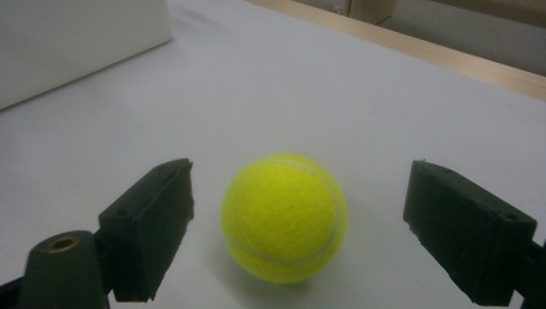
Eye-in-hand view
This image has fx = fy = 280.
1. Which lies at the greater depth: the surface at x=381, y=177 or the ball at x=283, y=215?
The surface at x=381, y=177
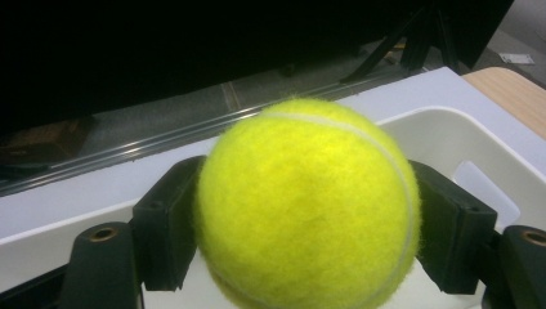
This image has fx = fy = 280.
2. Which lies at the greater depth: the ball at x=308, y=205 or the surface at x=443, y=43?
The surface at x=443, y=43
